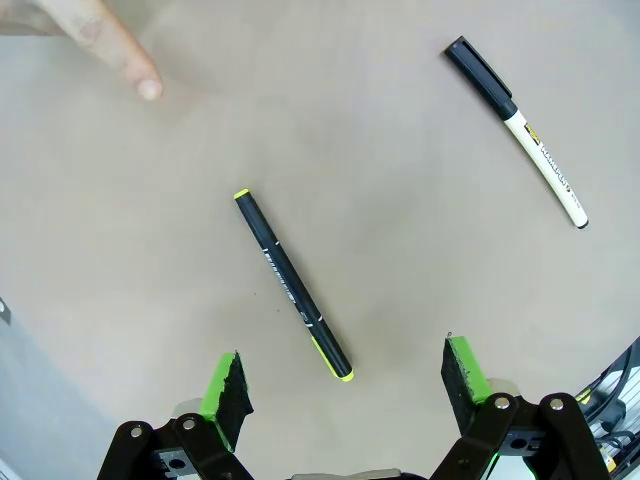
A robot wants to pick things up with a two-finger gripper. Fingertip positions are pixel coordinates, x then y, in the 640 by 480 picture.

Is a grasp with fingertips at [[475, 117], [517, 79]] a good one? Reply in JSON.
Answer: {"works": true}

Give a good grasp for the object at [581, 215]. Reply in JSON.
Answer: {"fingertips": [[476, 120], [521, 82]]}

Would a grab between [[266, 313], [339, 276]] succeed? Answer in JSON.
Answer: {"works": true}

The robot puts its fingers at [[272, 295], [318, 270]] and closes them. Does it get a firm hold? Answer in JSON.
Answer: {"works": true}

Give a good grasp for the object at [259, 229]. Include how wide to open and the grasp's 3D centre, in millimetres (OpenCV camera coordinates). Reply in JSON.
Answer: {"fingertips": [[275, 301], [325, 280]], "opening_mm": 33, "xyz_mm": [-11, 29, 212]}

